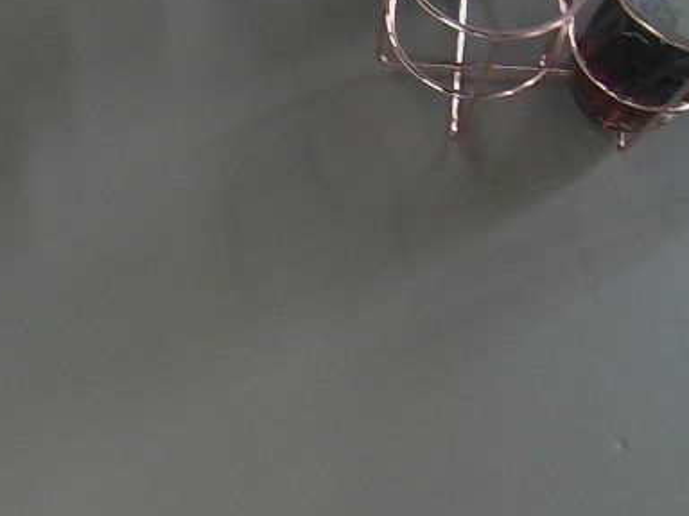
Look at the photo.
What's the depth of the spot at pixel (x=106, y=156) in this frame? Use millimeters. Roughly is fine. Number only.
445

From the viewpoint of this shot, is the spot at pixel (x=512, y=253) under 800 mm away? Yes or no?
yes

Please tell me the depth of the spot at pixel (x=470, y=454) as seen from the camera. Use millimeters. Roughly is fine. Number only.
411

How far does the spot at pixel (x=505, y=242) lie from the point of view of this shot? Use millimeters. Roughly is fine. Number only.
435

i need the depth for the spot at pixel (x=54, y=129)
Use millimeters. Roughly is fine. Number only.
448

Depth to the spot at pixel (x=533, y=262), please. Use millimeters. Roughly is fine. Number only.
433

